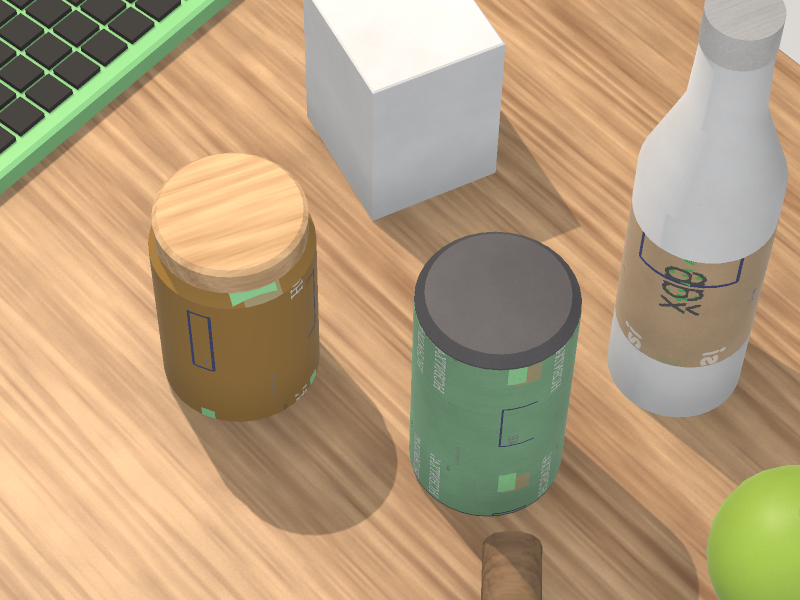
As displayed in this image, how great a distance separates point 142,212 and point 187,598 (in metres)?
0.205

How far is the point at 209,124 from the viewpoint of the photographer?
108.2 cm

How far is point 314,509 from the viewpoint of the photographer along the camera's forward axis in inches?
37.80

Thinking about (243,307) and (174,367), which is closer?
(243,307)

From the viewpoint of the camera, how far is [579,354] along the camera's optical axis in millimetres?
1008

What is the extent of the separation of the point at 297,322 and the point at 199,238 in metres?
0.062

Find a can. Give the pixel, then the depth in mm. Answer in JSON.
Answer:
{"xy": [492, 371], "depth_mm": 863}

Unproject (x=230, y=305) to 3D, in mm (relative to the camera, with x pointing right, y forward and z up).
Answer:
(-69, 908, -2)

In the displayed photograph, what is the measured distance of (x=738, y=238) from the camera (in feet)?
2.899

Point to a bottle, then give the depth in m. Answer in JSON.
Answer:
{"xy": [702, 221], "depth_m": 0.875}

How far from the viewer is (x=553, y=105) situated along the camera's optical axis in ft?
3.583

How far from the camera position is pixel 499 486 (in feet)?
3.065

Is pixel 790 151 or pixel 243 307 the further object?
pixel 790 151

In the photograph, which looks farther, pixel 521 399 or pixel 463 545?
pixel 463 545

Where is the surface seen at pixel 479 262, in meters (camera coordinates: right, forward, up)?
(0.031, 0.885, 0.015)

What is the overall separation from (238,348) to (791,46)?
1.362 metres

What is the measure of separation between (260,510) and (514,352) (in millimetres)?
159

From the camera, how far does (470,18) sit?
1000mm

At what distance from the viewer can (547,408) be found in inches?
35.37
